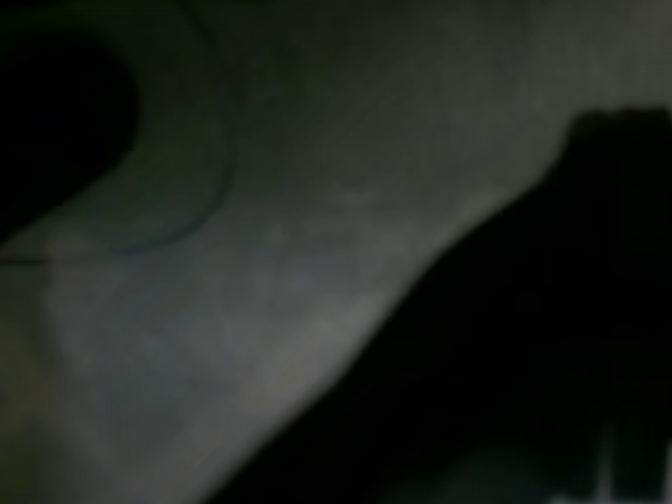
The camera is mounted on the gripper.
Could you estimate how far the point at (360, 300) is from the camera in cm? A rough figure will do.
86 centimeters.
Judging from the image, how far is the point at (124, 251) from the point at (379, 12) in cm? A rough figure will do.
33 centimeters.
Report the depth value at the point at (234, 4). (Unit: cm) A rough figure will do.
73 centimeters.
